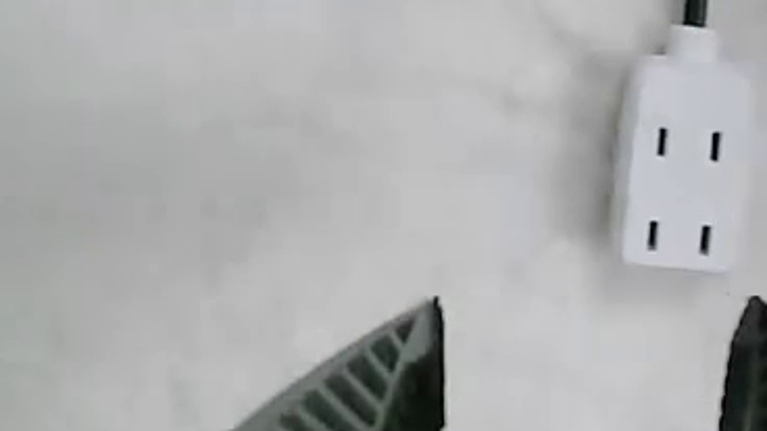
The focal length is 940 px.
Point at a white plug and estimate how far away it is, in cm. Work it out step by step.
Location: (688, 115)
Opposite edges: (676, 267), (694, 28)
Size in pixels = sqrt((694 - 676)^2 + (267 - 28)^2) = 240 px
True size: about 5.8 cm
Depth = focal length * true size / size in pixels = 940 * 5.8 / 240 = 22.7 cm
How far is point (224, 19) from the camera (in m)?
0.232
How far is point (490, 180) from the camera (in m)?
0.239
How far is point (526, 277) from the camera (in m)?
0.245
